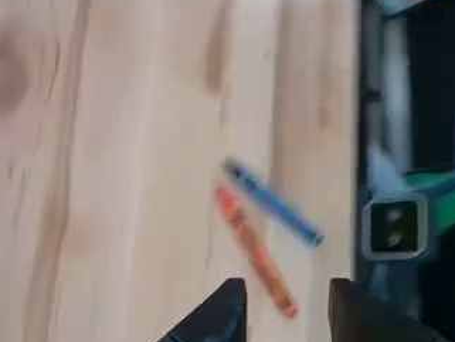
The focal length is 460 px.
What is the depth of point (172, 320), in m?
0.226
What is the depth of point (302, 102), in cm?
32.1
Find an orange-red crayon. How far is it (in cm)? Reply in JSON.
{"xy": [227, 202], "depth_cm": 25.8}
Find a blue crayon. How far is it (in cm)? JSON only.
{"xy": [245, 180], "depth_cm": 26.8}
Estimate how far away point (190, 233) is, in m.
0.240
